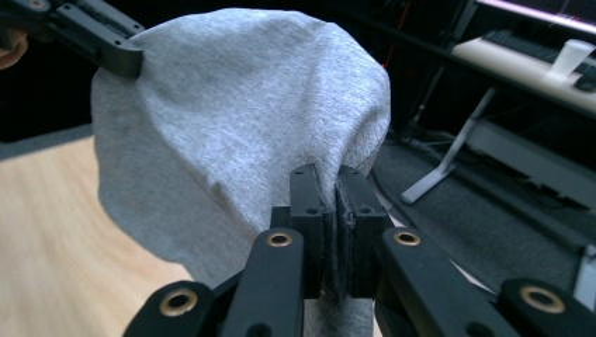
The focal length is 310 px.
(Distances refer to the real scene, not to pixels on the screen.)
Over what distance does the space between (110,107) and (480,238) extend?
1605 millimetres

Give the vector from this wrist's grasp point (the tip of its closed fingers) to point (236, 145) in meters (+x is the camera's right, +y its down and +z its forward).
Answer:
(-0.041, -0.019, 0.051)

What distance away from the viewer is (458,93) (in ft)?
6.00

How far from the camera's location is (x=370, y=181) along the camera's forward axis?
159.2 cm

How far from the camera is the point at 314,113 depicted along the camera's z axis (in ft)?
0.40

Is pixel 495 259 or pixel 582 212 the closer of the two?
pixel 495 259

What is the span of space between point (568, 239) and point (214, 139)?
1.96 m

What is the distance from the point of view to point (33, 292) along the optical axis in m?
0.34

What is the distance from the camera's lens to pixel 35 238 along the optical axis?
1.280 feet

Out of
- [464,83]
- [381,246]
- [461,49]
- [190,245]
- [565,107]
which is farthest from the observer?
[464,83]

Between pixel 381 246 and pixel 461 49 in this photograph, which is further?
pixel 461 49

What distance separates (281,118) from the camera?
0.15m

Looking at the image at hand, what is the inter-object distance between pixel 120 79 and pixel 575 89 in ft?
4.04

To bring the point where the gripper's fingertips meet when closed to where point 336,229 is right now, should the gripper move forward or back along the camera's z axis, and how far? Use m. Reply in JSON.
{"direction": "back", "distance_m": 0.021}

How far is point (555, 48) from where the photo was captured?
45.39 inches

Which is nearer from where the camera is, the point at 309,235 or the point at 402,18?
the point at 309,235

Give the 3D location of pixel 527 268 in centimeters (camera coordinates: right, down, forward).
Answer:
(100.6, 44.0, 132.3)

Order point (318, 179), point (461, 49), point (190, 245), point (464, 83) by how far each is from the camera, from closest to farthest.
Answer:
point (318, 179) < point (190, 245) < point (461, 49) < point (464, 83)

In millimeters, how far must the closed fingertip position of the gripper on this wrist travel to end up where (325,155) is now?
13

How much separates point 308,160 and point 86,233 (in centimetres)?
41.7

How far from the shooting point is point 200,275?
7.55 inches

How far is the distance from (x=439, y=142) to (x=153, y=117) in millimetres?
2015

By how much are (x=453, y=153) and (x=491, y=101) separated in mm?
305

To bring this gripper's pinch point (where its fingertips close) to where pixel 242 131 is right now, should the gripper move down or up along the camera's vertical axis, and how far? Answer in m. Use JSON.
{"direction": "up", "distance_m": 0.026}

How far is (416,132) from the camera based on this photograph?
2019mm

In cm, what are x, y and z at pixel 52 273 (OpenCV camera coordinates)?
(-29.0, 12.5, 36.0)

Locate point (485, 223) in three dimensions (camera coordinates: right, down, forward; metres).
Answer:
(0.926, 0.275, 1.494)
